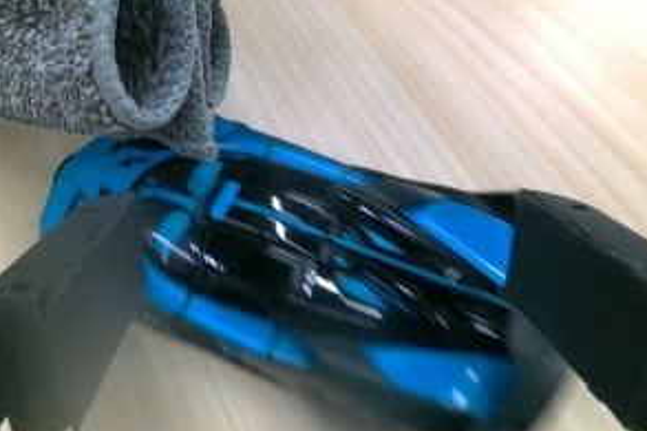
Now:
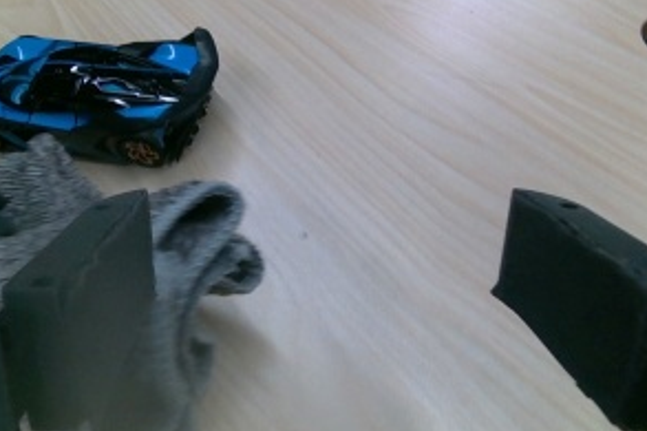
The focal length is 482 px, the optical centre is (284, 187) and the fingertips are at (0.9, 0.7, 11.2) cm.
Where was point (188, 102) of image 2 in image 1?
[524, 400]
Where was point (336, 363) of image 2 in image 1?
out of view
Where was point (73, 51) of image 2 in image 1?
[282, 180]
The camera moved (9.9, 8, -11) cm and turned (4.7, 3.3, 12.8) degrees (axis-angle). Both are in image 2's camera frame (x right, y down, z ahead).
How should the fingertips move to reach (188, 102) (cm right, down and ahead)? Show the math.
Match in image 1: (524, 400)
Lens distortion: small
With the camera's turn undone = (524, 400) rotated by (-4.7, -3.3, -12.8) degrees = (543, 385)
Parallax in x = 543 - 188 = 355 px
Pixels from centre = 543 - 284 = 259 px
Depth = (focal length * move right - pixels from centre * move ahead) / parallax = (482 * 9.9 - 259 * (-11)) / 355 = (4771.8 - (-2849)) / 355 = 7620.8 / 355 = 21.5 cm
Right of the camera = (x - centre x) * depth / focal length = (188 - 284) * 21.5 / 482 = -4.3 cm
Down from the camera = (y - centre y) * depth / focal length = (102 - 187) * 21.5 / 482 = -3.8 cm
From the fingertips = (right, down, depth) - fingertips = (-4.3, -3.8, 21.5) - (0.9, 0.7, 11.2) = (-5.2, -4.5, 10.3) cm
Is that point where the fingertips would close? no
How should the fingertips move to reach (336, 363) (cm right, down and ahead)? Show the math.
Match in image 1: out of view, so can't triangulate
Depth: about 17.7 cm
Right of the camera = (x - centre x) * depth / focal length = (336 - 284) * 17.7 / 482 = 1.9 cm
Down from the camera = (y - centre y) * depth / focal length = (363 - 187) * 17.7 / 482 = 6.5 cm
From the fingertips = (right, down, depth) - fingertips = (1.9, 6.5, 17.7) - (0.9, 0.7, 11.2) = (1.0, 5.8, 6.5) cm
Is that point where the fingertips would close? no
